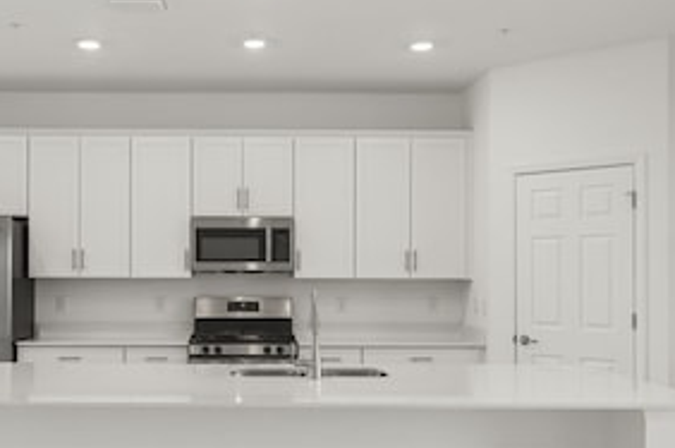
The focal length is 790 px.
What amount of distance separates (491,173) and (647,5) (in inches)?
56.7

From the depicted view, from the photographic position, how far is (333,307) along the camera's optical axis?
582cm

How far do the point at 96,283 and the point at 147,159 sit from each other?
1.00 m

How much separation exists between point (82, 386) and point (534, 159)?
3359 mm

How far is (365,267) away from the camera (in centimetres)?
556

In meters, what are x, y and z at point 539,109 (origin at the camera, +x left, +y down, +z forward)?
(-1.23, -0.70, 5.19)

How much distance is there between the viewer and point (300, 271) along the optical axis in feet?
18.1

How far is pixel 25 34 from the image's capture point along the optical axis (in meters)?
4.34

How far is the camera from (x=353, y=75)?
5.43 meters

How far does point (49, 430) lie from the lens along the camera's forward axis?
2.82 meters

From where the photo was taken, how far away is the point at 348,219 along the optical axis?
557cm

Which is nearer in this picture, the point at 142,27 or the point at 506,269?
the point at 142,27

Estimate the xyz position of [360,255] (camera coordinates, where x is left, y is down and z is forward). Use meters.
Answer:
(-0.14, 0.23, 5.57)

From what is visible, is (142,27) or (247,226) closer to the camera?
(142,27)

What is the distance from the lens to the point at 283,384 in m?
2.94

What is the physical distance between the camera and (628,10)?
4288mm

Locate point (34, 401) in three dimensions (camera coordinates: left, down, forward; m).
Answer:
(0.98, 0.57, 2.43)

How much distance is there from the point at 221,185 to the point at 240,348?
1.14m

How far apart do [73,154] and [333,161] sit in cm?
181

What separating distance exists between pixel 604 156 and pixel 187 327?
297 cm

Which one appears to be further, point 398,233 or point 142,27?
point 398,233
